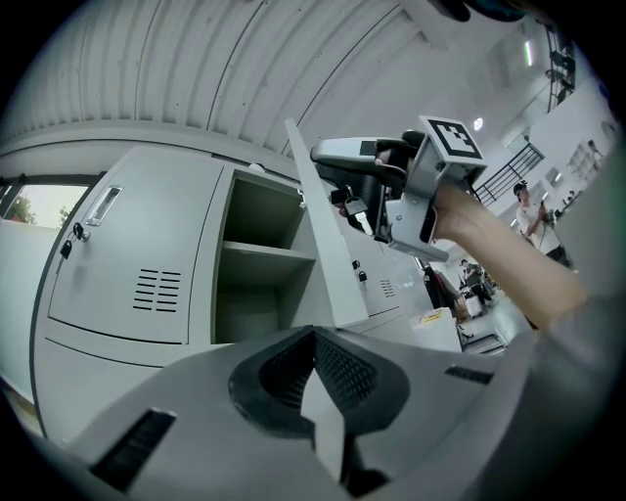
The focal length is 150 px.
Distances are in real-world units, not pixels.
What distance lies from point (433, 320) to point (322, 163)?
746 millimetres

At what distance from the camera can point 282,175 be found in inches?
53.11

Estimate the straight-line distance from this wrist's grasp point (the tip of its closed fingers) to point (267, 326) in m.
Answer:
0.581

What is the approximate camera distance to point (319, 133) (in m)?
1.204

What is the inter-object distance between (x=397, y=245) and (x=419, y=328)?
1.973 feet

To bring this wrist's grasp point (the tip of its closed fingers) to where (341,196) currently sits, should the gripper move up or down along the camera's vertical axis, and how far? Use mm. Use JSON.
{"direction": "up", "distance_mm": 126}

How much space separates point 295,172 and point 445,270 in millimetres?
6675

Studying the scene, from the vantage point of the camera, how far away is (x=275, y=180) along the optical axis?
43.5 centimetres

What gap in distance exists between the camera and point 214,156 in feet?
3.284

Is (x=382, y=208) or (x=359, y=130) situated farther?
(x=359, y=130)

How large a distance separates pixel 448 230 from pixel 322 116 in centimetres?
153.2

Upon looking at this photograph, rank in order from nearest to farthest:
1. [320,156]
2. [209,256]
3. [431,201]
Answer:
1. [431,201]
2. [320,156]
3. [209,256]

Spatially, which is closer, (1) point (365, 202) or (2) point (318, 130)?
(1) point (365, 202)

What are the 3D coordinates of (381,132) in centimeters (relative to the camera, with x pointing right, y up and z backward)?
(72.4, 125.7, -121.5)

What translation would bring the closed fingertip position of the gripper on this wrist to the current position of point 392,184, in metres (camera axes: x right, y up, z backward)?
(0.079, 0.127, -0.031)

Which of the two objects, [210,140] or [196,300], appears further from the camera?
[210,140]

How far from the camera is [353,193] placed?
0.571ft

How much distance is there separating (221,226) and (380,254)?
547mm

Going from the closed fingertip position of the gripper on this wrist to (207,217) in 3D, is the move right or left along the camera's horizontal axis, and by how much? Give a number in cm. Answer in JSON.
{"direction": "left", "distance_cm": 21.3}

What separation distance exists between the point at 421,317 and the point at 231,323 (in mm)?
870

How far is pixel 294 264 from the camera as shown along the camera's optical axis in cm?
44.4

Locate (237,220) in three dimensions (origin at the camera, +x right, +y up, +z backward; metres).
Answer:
(-0.289, 0.122, -0.524)

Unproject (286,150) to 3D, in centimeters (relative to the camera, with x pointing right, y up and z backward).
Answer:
(-26.8, 102.9, -130.2)

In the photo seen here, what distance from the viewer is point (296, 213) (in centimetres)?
57.0

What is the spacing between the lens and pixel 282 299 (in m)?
0.600

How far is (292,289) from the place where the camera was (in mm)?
529

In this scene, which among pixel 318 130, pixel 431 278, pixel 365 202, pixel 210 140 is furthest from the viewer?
pixel 431 278
